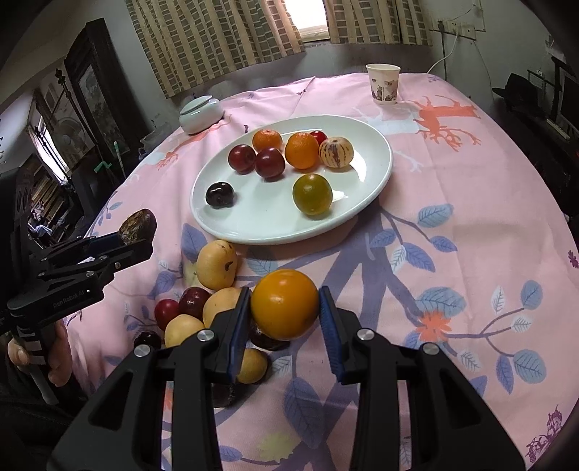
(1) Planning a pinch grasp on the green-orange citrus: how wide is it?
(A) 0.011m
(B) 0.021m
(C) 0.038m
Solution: (C) 0.038m
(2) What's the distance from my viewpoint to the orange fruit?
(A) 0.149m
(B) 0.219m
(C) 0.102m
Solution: (C) 0.102m
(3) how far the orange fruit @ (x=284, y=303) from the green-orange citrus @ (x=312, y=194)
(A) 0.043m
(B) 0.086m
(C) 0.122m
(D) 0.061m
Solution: (C) 0.122m
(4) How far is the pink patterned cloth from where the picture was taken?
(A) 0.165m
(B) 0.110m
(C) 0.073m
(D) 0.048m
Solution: (A) 0.165m
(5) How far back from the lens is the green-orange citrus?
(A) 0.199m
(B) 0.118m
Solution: (A) 0.199m
